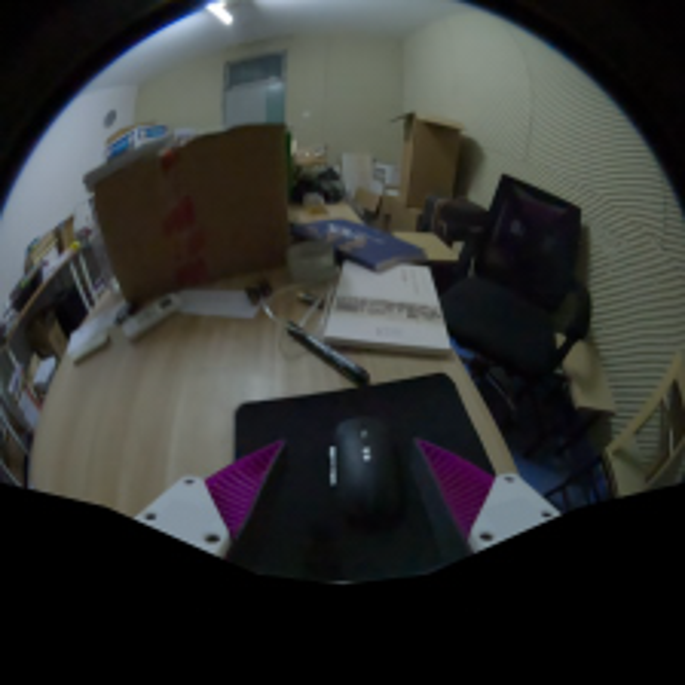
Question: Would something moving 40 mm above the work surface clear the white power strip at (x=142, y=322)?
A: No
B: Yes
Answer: B

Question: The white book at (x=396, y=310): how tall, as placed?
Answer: 18 mm

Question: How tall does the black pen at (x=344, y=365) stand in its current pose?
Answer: 17 mm

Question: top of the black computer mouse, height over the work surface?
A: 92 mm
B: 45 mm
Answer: B

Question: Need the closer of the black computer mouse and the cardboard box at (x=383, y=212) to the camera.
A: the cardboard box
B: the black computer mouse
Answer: B

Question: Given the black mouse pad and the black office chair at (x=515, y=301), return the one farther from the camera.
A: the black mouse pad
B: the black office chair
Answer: B

